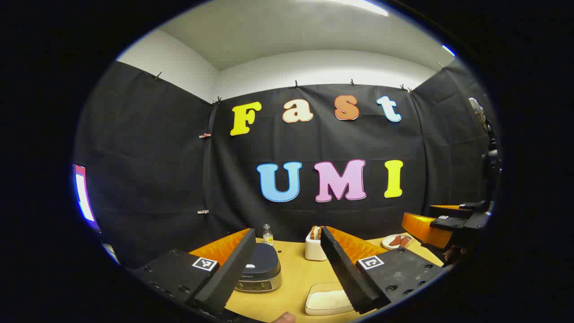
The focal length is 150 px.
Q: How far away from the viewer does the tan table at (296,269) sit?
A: The camera is 53.4 cm from the tan table at (296,269).
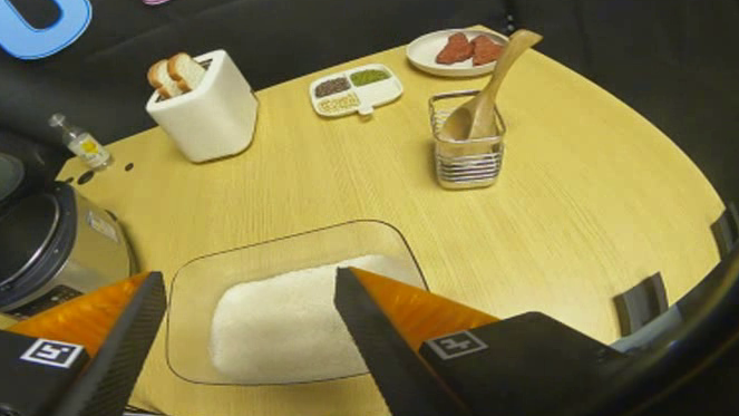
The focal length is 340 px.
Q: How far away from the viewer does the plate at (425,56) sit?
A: The camera is 60.9 cm from the plate at (425,56).
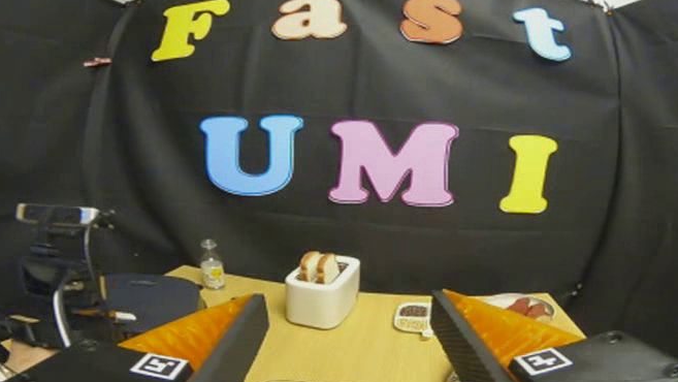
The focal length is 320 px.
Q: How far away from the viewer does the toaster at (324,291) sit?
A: The camera is 64.9 cm from the toaster at (324,291).
